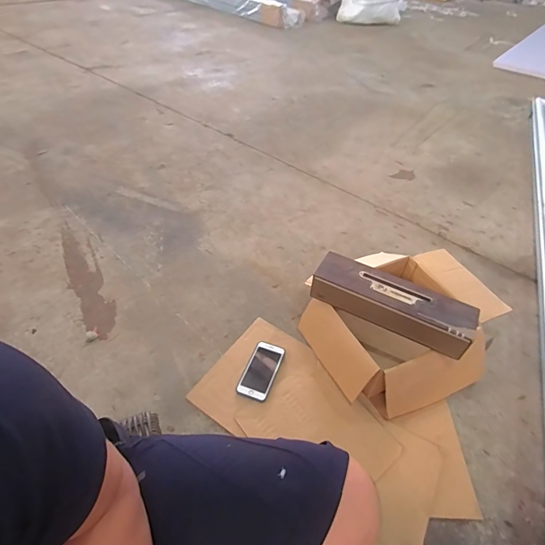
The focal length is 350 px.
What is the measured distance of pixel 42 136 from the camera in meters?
1.83

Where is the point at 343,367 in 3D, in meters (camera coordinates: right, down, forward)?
(0.173, 0.228, 0.849)

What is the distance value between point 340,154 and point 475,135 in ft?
3.01

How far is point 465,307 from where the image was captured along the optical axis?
80.9 cm

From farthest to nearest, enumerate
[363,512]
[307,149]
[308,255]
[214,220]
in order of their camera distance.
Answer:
[307,149] → [214,220] → [308,255] → [363,512]

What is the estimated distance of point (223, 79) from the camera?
2.35 m

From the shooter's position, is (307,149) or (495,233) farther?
(307,149)

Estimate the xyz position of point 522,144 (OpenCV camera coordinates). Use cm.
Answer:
(142.2, -72.6, 198.0)

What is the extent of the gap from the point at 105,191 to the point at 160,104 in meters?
0.92

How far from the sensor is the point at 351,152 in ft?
5.74

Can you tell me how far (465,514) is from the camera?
708 mm

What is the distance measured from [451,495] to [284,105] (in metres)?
2.04

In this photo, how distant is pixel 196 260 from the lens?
1.19m

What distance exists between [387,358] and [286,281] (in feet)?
1.27

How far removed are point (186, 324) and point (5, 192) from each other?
1091 mm

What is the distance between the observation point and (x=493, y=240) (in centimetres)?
134.7

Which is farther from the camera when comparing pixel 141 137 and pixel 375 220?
pixel 141 137

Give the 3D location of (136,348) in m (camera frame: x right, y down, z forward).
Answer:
(-0.366, 0.206, 0.963)

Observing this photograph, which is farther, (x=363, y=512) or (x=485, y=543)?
(x=485, y=543)

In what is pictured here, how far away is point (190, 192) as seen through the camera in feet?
4.81

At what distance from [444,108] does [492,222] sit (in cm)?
124.9

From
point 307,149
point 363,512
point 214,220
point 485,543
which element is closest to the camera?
point 363,512

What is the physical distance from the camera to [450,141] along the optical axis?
193.3 centimetres
